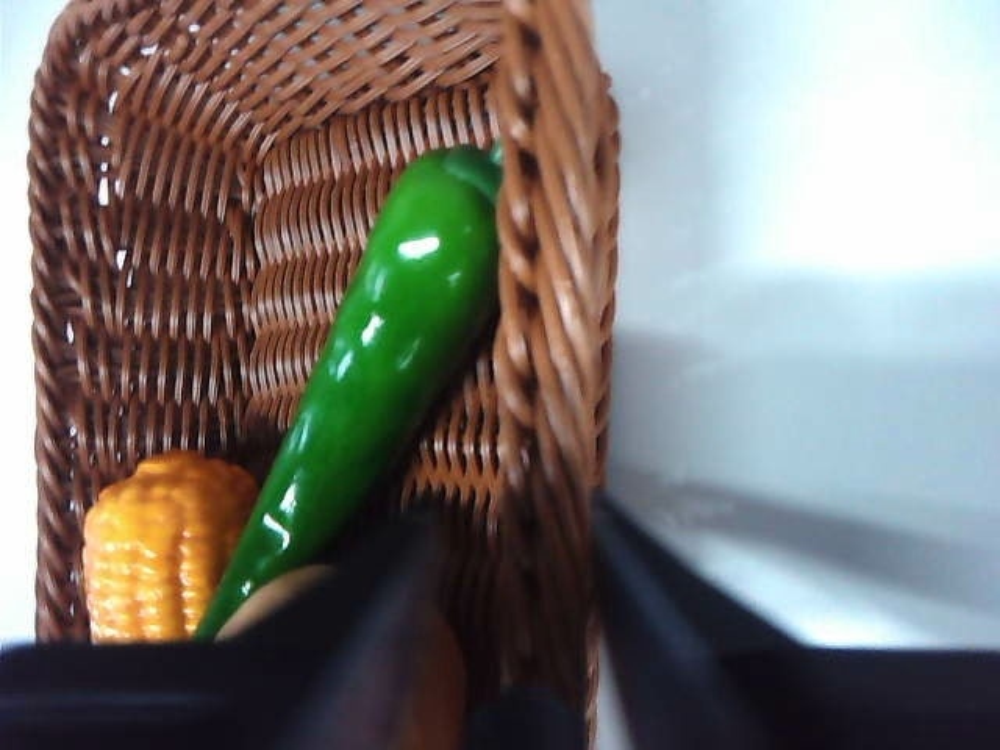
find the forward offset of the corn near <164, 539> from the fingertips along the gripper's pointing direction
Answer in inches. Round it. 2 in.
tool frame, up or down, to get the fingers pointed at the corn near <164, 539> Down.
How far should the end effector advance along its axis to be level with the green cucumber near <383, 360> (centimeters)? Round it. 4 cm.
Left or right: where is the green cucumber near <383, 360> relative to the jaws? Left.
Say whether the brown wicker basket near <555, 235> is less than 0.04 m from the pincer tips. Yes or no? No.
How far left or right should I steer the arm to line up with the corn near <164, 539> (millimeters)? 95 mm to the left.
